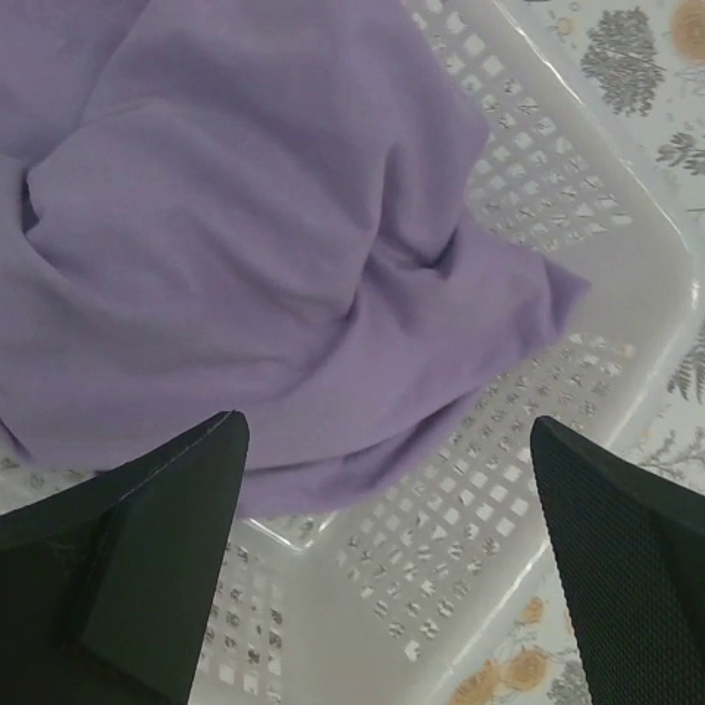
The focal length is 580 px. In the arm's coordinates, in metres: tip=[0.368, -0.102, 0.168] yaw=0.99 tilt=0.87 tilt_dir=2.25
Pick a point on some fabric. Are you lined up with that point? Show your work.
Fabric: at (251, 241)
Where the gripper would land if lowered straight down: (312, 389)
Error right in the image ~ -0.025 m
Error up in the image ~ 0.055 m
Image right, in the arm's axes = (cos(yaw), sin(yaw)) = (cos(0.99), sin(0.99)) = (0.549, 0.836)
Image up, in the arm's axes = (-sin(yaw), cos(yaw)) = (-0.836, 0.549)
Move = error right * image right + error up * image up = -0.025 * (0.549, 0.836) + 0.055 * (-0.836, 0.549) = (-0.060, 0.009) m
New position = tip + move = (0.368, -0.102) + (-0.060, 0.009) = (0.308, -0.093) m
Distance to move = sqrt((-0.060)**2 + 0.009**2) = 0.061 m
Lined up (within 0.02 m)? 0.061 >= 0.02, so no
